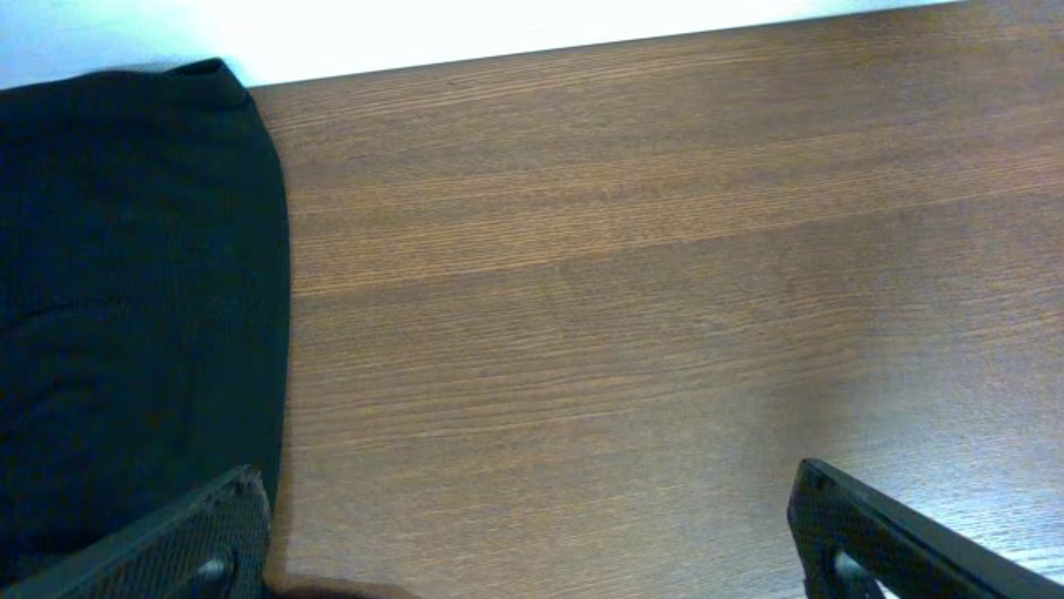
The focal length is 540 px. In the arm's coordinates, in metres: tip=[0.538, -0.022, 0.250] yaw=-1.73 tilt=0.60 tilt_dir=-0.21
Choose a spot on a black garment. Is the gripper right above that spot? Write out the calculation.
Black garment: pixel (145, 285)
Going straight down, the gripper lands at: (516, 408)
Error right in the image ≈ -0.238 m
Error up in the image ≈ 0.075 m
Image right, in the arm's axes = (cos(yaw), sin(yaw)) = (cos(-1.73), sin(-1.73)) = (-0.159, -0.987)
Image up, in the arm's axes = (-sin(yaw), cos(yaw)) = (0.987, -0.159)
Move = error right × image right + error up × image up = -0.238 × (-0.159, -0.987) + 0.075 × (0.987, -0.159) = (0.112, 0.223) m
Target = tip + move = (0.538, -0.022) + (0.112, 0.223) = (0.650, 0.201) m
Distance to move = √(0.112² + 0.223²) = 0.250 m
Lined up (within 0.02 m)? 0.250 ≥ 0.02, so no
